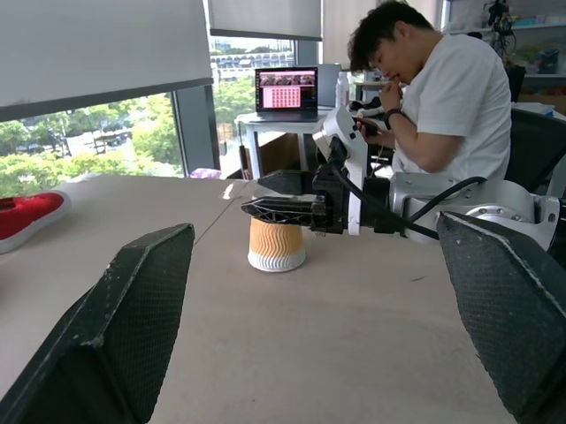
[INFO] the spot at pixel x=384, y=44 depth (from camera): 93.2 cm
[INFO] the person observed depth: 84.0 cm
